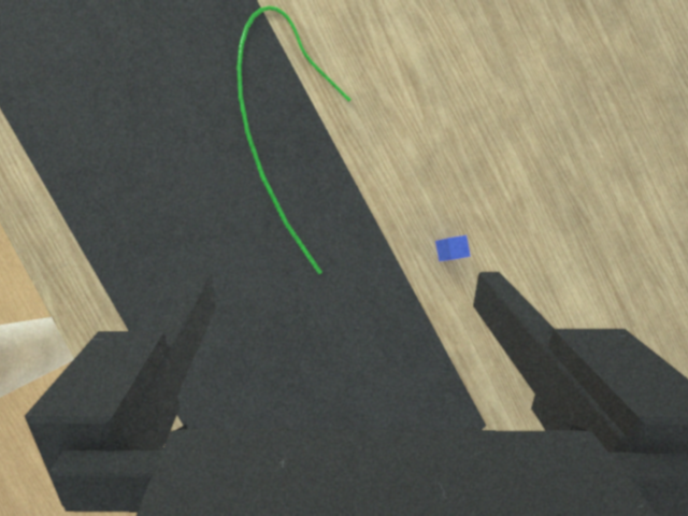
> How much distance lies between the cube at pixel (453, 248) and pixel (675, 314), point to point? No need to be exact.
Around 36 cm
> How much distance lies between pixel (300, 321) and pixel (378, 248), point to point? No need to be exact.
Around 12 cm
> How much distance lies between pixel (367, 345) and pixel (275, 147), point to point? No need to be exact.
Around 23 cm
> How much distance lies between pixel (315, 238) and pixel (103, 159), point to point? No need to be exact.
Around 22 cm
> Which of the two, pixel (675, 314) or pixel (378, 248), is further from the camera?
Pixel (675, 314)
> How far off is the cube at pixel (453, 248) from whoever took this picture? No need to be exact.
Around 44 cm
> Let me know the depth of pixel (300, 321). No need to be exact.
Around 40 cm
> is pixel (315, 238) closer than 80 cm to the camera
Yes
